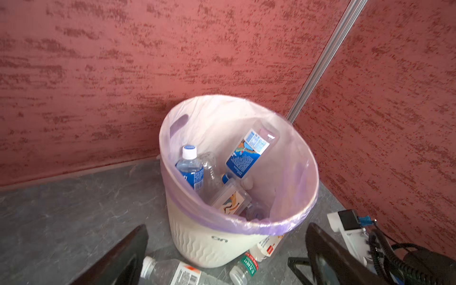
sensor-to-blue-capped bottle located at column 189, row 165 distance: 348 millimetres.
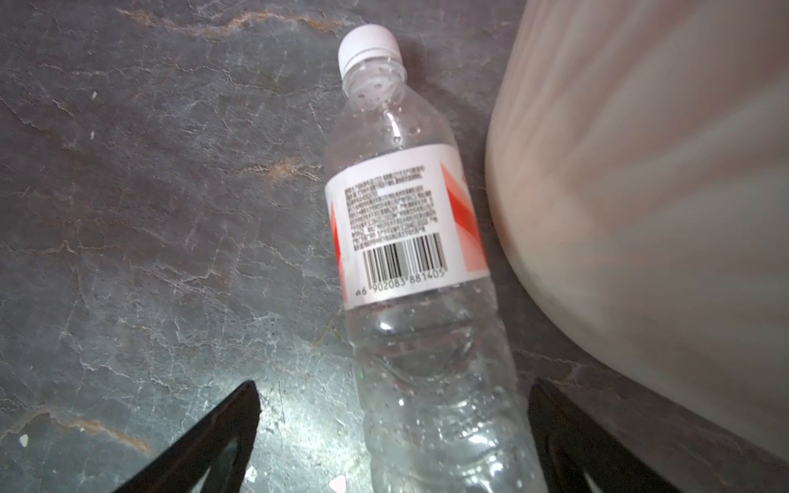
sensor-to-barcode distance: 97 millimetres.
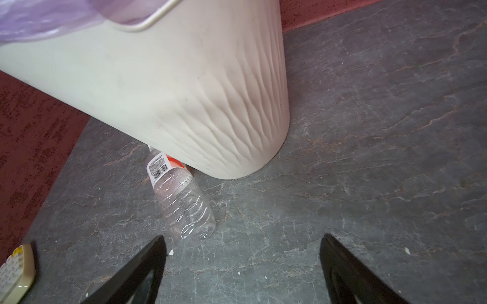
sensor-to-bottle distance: 251 millimetres.
